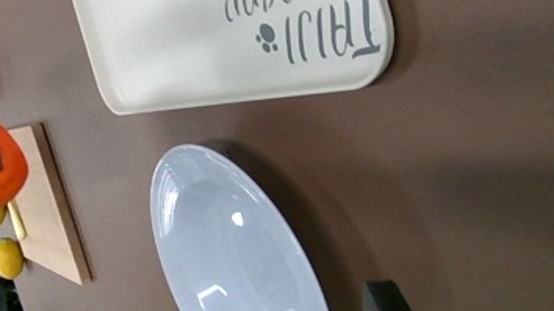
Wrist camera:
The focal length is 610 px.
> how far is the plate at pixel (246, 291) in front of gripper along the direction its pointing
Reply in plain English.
Along the gripper's pointing direction, the plate at pixel (246, 291) lies ahead of the fingertips by 12.0 in.
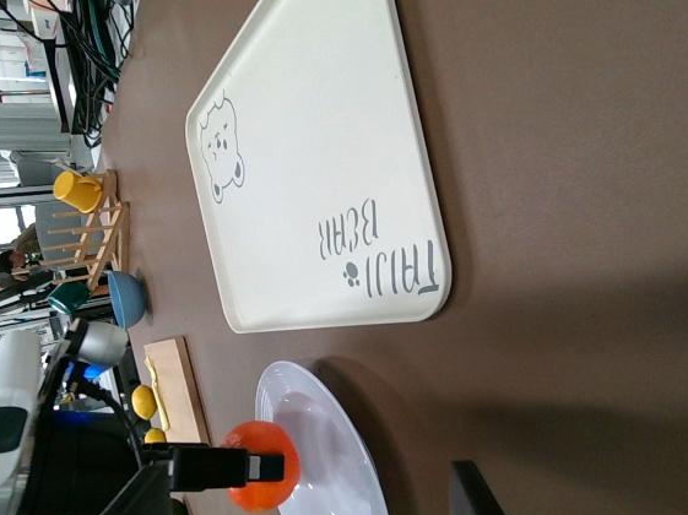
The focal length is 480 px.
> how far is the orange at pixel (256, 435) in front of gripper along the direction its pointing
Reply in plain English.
Along the gripper's pointing direction, the orange at pixel (256, 435) lies ahead of the fingertips by 9.2 in.
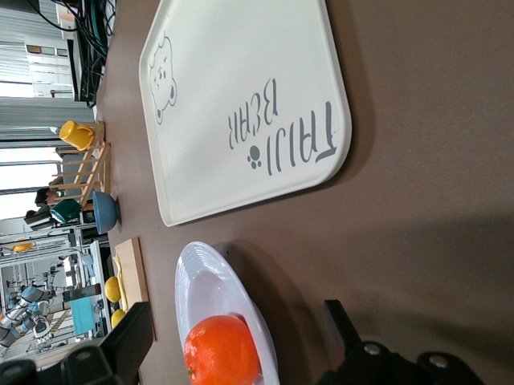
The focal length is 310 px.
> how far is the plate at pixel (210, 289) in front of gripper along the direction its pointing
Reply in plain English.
Along the gripper's pointing direction, the plate at pixel (210, 289) lies ahead of the fingertips by 6.5 in.
